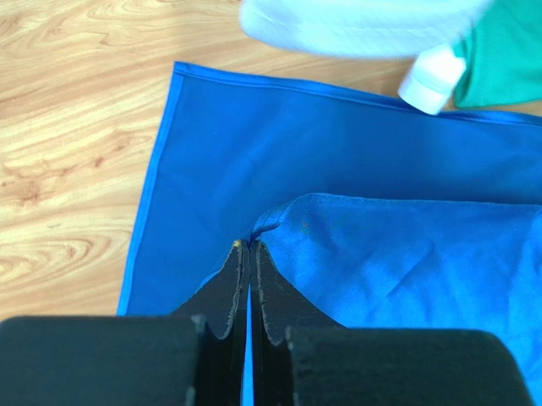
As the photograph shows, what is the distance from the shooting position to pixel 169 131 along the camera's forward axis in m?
0.284

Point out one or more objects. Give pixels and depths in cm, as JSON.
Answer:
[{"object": "napkin", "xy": [412, 169], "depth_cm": 25.9}]

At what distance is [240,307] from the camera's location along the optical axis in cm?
8.3

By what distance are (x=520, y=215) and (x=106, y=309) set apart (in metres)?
0.308

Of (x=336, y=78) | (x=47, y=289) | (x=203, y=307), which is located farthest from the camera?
(x=47, y=289)

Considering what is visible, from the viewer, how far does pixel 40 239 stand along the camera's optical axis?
29.7 centimetres

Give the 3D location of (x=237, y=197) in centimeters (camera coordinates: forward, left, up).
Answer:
(27.6, 2.5, 0.4)

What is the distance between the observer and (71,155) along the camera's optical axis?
295 millimetres

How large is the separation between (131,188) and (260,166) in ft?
0.346

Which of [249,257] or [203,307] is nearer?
[203,307]

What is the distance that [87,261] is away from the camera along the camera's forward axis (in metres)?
0.291

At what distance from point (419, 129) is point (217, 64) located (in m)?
0.156

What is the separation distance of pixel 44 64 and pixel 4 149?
0.081m

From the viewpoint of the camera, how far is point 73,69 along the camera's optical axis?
0.297 metres

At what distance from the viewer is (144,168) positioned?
28.7cm

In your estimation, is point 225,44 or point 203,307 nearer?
point 203,307

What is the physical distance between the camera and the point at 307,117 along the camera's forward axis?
269mm

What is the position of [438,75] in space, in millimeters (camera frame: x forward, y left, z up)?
(240, -107, 82)
